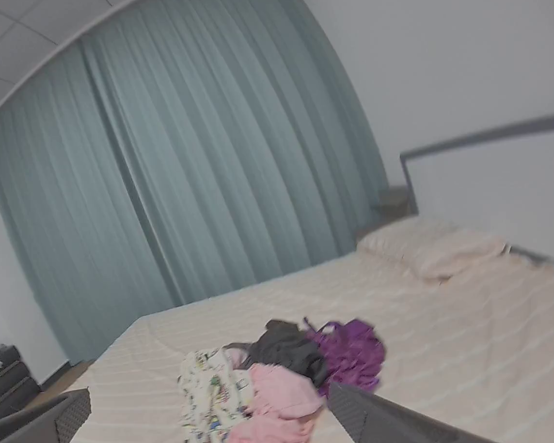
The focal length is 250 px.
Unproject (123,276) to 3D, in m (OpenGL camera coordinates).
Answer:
(-1.242, -0.427, -1.756)

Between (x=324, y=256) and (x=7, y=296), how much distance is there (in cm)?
287.7

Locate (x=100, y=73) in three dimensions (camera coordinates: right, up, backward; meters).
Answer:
(-1.332, 1.303, -1.609)

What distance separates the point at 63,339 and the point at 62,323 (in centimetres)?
20.3

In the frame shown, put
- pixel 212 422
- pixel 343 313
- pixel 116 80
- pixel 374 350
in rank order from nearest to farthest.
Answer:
pixel 212 422 → pixel 374 350 → pixel 343 313 → pixel 116 80

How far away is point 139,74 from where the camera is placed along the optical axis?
1.645 m

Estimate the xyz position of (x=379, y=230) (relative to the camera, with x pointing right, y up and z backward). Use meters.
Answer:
(0.578, -0.036, -1.426)

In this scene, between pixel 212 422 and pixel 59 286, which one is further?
pixel 59 286

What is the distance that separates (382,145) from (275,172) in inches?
30.42

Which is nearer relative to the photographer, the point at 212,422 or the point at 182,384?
the point at 212,422

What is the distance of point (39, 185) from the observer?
5.313ft

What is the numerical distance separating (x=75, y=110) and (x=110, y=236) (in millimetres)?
1150

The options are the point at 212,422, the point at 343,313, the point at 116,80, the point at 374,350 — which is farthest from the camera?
the point at 116,80

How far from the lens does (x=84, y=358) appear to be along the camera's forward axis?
1.789 metres

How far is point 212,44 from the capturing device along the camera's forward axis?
5.514 ft

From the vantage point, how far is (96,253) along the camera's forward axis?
67.77 inches

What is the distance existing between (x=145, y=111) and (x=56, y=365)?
2.612 meters

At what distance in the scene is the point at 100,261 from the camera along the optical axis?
172.9cm

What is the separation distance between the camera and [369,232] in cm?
175.2

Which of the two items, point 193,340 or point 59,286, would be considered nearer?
point 193,340

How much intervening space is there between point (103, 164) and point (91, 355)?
189.8 cm

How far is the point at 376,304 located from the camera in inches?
33.05

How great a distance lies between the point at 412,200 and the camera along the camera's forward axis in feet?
5.157
